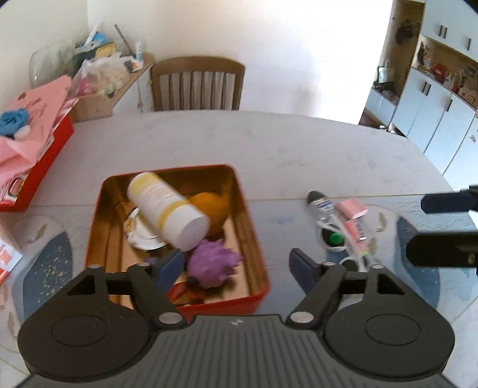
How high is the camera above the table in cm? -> Approximately 25.3 centimeters
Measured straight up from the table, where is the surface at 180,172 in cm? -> Approximately 5.5 centimeters
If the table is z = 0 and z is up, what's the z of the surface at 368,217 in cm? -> Approximately 0.0 centimeters
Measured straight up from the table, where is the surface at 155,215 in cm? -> Approximately 7.4 centimeters
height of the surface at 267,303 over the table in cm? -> Approximately 0.0 centimeters
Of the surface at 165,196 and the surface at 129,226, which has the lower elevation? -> The surface at 129,226
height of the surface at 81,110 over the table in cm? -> Approximately 3.3 centimeters
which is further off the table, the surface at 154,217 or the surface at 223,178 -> The surface at 154,217
